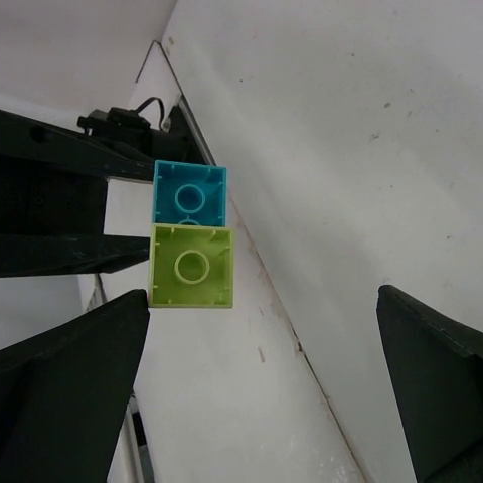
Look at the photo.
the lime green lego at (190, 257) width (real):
3.2 centimetres
